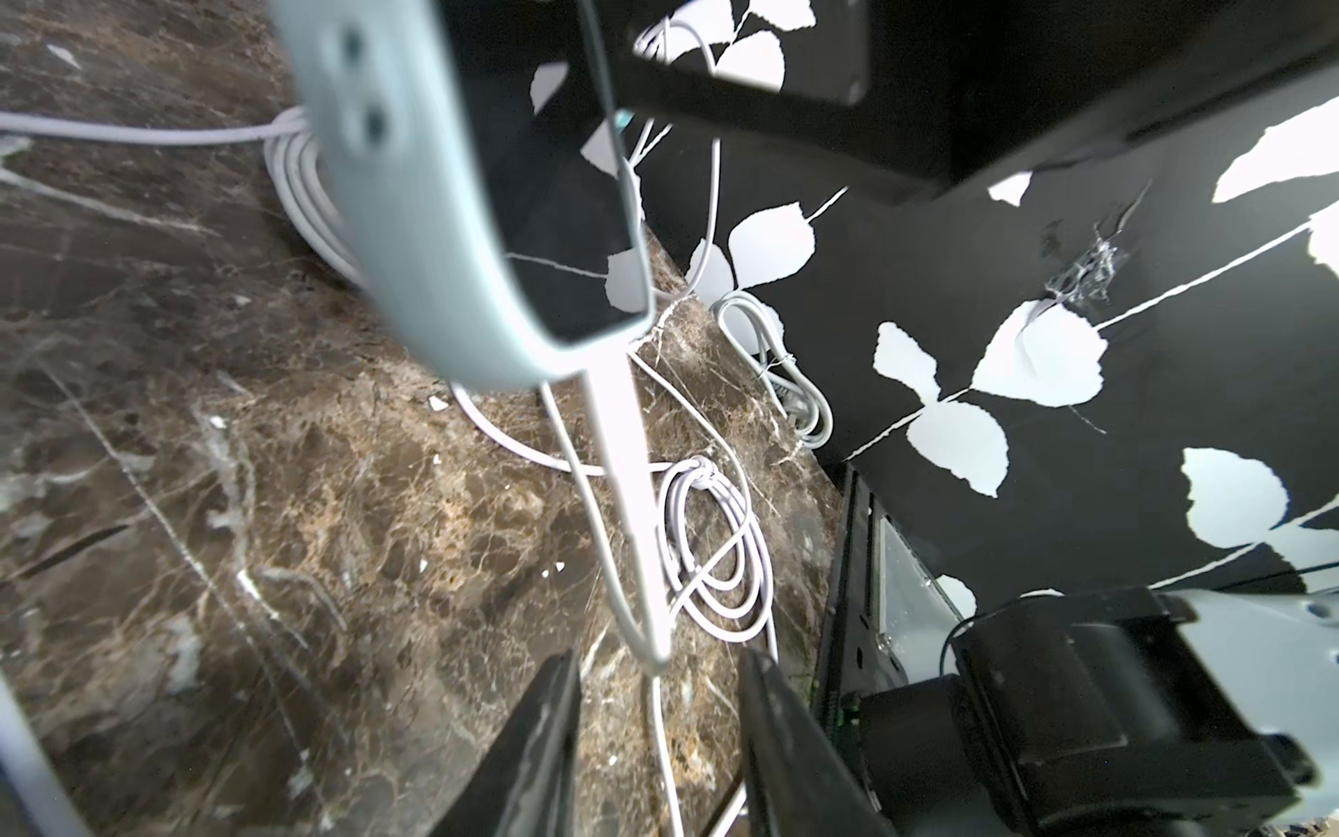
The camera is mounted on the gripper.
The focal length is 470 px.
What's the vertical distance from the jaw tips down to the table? 8.3 cm.
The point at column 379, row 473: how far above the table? 0.0 cm.
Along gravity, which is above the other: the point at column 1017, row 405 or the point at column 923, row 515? The point at column 1017, row 405.
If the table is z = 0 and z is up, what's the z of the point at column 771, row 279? 4.6 cm.
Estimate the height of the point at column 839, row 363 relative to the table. 5.2 cm.
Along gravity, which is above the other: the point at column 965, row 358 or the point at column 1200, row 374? The point at column 1200, row 374.
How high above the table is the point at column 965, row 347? 15.5 cm.
